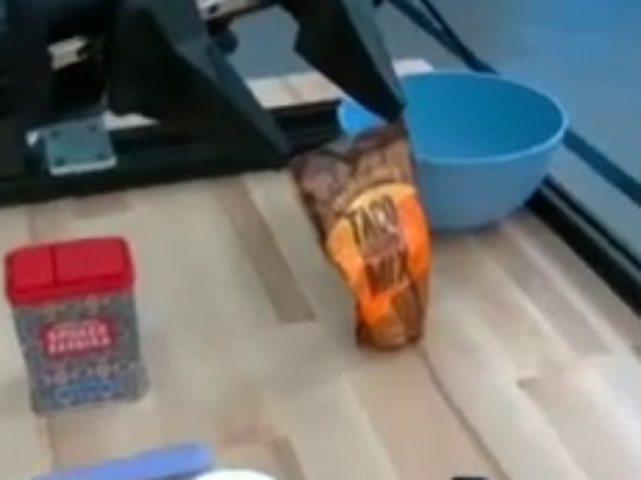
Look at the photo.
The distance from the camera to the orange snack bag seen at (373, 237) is 50 cm.
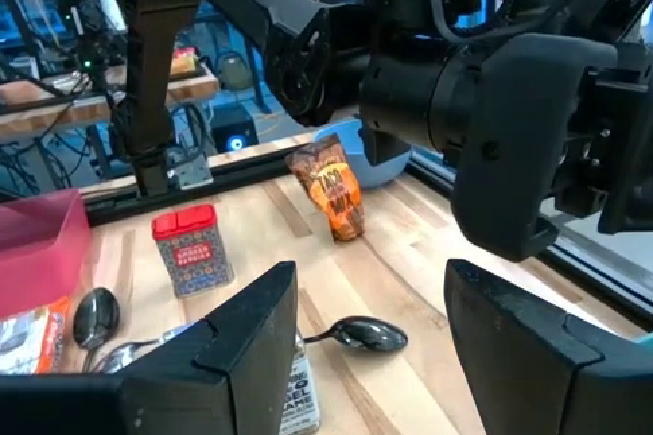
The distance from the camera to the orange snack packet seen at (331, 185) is 51 cm.
